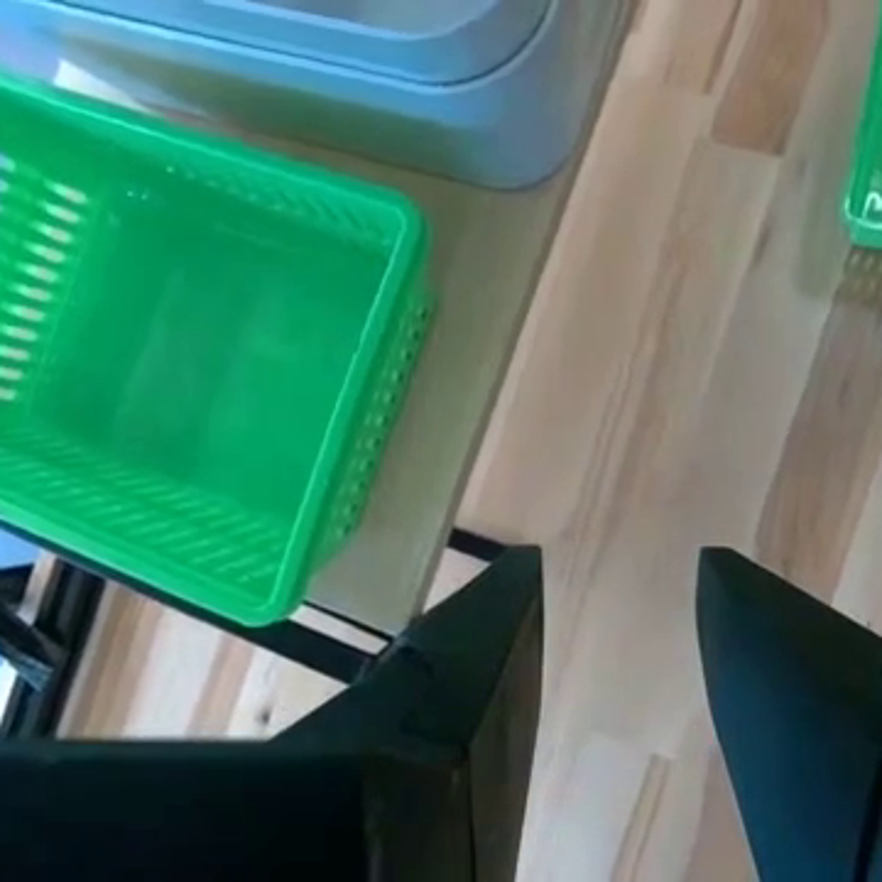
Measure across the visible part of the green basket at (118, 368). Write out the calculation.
True size ~ 11.6 cm
Edge pixels: (54, 545), (204, 136)
Size in the image = sqrt((204 - 54)**2 + (545 - 136)**2) = 436 px
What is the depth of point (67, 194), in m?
0.262
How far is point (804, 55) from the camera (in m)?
0.395
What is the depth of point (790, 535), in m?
0.381
